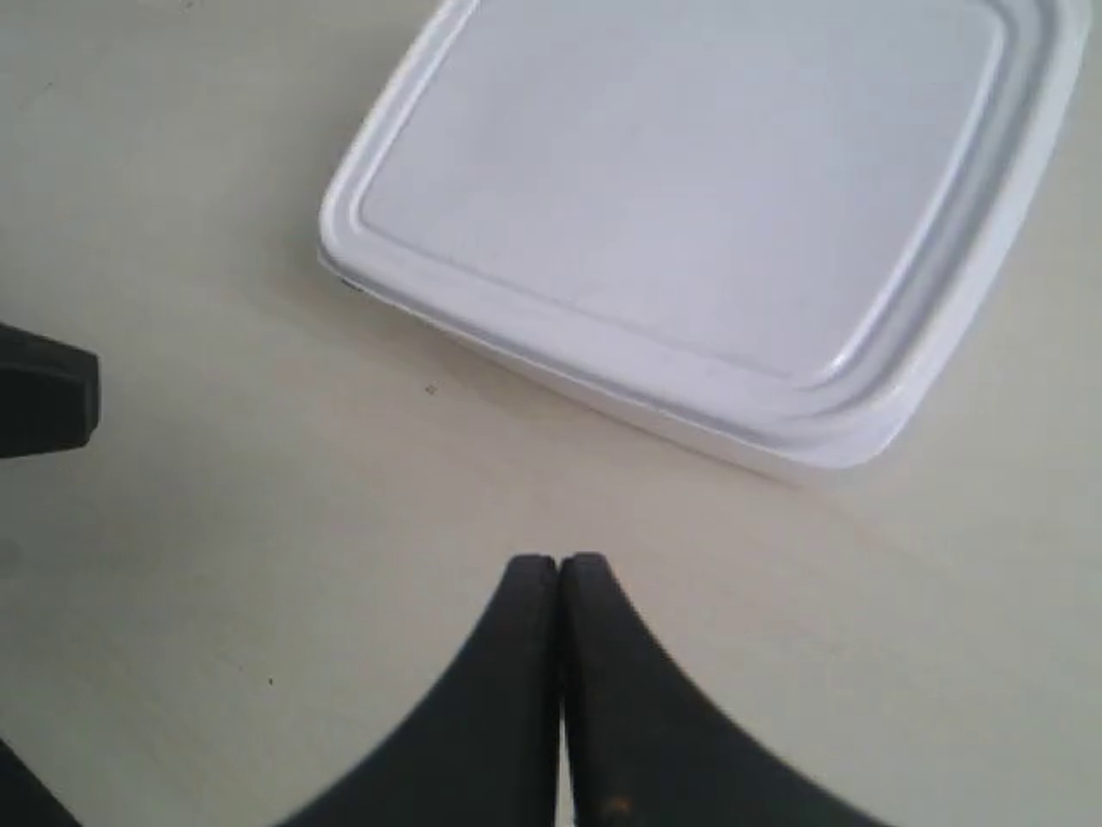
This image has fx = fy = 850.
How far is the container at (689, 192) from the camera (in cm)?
28.5
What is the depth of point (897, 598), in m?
0.221
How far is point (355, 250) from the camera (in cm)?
31.8
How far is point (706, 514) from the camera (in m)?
0.250
